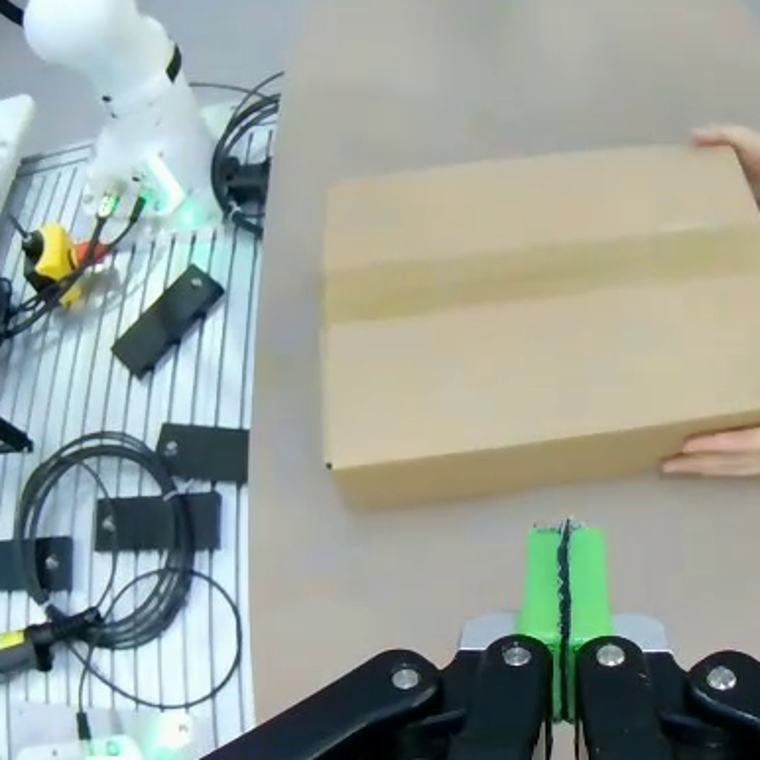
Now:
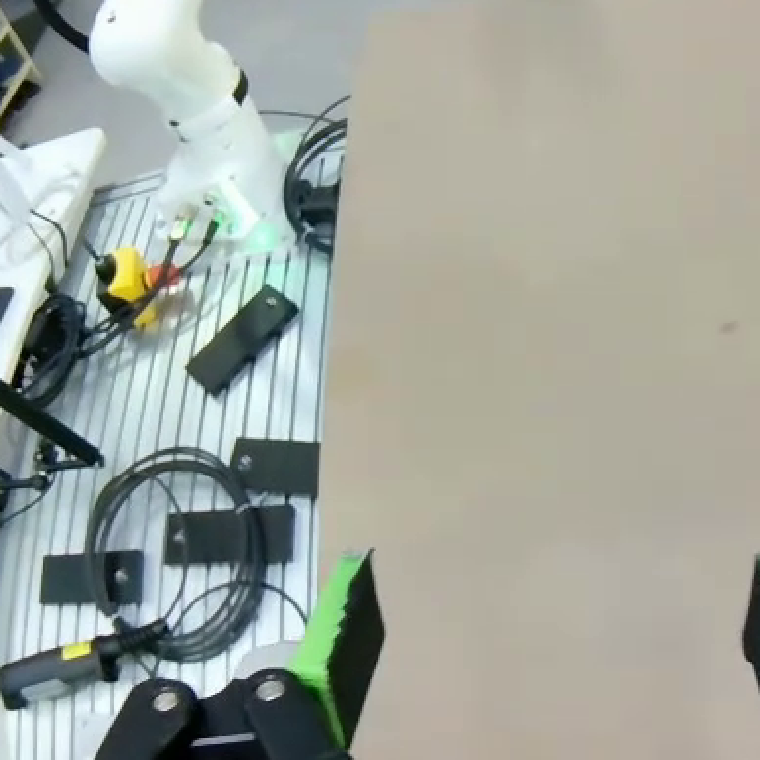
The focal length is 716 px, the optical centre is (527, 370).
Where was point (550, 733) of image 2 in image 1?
hidden
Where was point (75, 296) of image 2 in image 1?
[1, 272]
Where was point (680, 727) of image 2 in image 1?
hidden
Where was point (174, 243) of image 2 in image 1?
[101, 220]
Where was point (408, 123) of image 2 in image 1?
[341, 105]
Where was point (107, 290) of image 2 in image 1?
[34, 268]
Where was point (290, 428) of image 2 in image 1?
[215, 413]
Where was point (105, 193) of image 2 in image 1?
[32, 163]
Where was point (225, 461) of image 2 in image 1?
[151, 447]
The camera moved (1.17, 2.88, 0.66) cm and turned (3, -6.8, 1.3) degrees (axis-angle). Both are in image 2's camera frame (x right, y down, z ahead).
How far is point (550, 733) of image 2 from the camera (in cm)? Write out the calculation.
Same point in image 1: hidden, so can't triangulate
Depth ≈ 45.0 cm
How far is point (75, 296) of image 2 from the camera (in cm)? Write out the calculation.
Same point in image 1: (1, 272)
Lens distortion: too large to triangulate
Depth ≈ 89.2 cm
